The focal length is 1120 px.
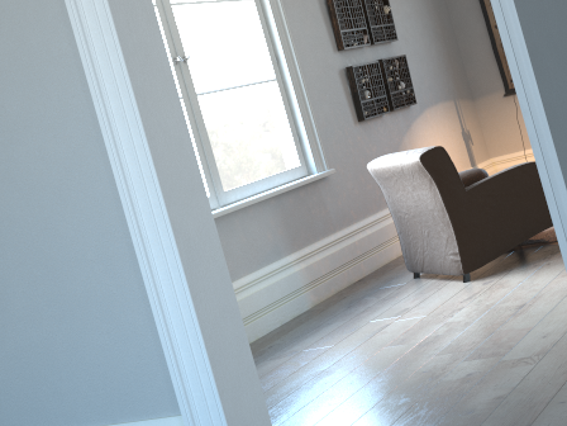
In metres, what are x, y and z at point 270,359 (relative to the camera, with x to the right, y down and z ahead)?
(-0.07, 0.75, 5.82)

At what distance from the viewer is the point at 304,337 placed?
6150 mm

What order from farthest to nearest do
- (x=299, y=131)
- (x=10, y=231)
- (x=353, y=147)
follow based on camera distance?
1. (x=353, y=147)
2. (x=299, y=131)
3. (x=10, y=231)

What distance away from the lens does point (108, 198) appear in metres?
3.45

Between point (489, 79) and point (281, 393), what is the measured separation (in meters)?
5.95

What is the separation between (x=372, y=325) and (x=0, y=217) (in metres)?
2.73

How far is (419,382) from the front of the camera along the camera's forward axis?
4517 millimetres

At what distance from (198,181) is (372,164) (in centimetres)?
357

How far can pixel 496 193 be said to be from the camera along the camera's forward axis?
6.46m

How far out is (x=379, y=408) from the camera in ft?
14.1

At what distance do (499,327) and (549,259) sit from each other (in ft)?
4.86

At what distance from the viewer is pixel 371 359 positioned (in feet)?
16.9

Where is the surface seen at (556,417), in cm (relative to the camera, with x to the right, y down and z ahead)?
(86, 64, 360)

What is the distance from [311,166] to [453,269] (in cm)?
148

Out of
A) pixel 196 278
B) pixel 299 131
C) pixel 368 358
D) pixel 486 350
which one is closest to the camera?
pixel 196 278

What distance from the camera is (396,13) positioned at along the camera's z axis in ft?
30.5

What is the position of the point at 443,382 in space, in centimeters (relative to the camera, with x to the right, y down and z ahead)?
(62, 65, 441)

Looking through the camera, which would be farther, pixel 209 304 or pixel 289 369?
pixel 289 369

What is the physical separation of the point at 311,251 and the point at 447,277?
0.94 m

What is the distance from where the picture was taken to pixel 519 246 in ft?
23.6

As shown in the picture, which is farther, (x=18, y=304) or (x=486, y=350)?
(x=486, y=350)

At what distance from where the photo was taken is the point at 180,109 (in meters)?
3.49

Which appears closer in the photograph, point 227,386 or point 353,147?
point 227,386
